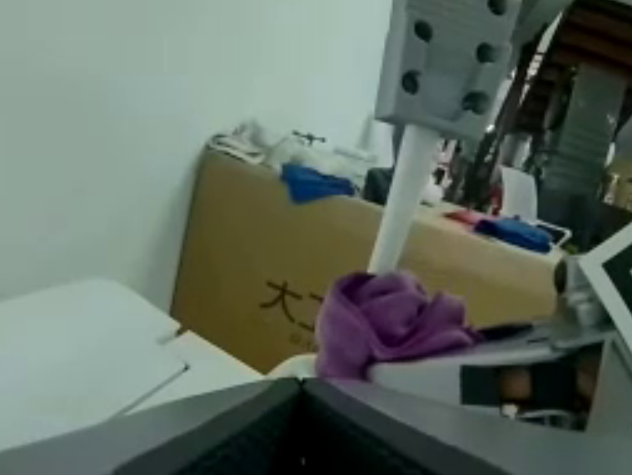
In reality, the purple cloth at (370, 316) is 5.0 centimeters wide.
Based on the photo, the length of the purple cloth at (370, 316) is estimated at 8.1 centimeters.
